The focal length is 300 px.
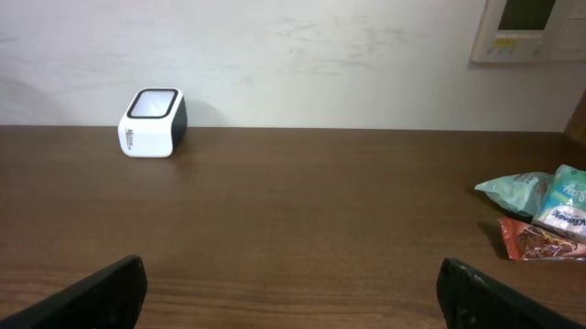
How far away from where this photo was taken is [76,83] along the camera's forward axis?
593 millimetres

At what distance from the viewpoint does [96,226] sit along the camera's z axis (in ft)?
1.182

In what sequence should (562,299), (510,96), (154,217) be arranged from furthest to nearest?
(510,96)
(154,217)
(562,299)

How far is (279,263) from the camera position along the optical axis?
31.2 cm

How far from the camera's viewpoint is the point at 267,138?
58.4 centimetres

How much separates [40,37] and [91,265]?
0.496m

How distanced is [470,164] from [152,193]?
0.507m

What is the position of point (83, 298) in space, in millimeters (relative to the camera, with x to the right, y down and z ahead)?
(-48, 31, 68)

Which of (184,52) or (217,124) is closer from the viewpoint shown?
(184,52)

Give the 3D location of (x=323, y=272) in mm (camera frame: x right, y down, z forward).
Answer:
(34, 111, 301)

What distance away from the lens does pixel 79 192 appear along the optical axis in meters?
0.422

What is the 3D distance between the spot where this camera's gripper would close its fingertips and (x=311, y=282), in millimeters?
214

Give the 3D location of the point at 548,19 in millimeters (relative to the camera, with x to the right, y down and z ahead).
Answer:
(447, -250, 512)

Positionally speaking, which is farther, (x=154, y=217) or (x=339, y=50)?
(x=339, y=50)

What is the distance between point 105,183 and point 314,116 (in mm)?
393

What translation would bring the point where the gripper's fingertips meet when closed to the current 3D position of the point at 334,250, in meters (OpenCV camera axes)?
(0.049, 0.062, 0.233)

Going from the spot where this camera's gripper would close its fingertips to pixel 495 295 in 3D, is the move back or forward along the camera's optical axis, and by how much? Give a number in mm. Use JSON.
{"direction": "back", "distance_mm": 26}

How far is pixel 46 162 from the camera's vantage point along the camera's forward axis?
49.7 centimetres

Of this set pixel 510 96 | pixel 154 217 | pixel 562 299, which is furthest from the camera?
pixel 510 96

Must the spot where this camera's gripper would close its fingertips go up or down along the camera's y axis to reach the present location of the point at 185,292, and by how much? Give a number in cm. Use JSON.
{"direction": "down", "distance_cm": 8.8}

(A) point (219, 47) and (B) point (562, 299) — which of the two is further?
(A) point (219, 47)

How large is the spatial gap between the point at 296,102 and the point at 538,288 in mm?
464

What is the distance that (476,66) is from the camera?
1.850ft

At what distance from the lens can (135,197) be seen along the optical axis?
41.2cm

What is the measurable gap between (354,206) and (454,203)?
0.458ft

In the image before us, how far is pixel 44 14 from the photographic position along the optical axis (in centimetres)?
53.3

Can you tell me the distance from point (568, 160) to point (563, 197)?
259mm
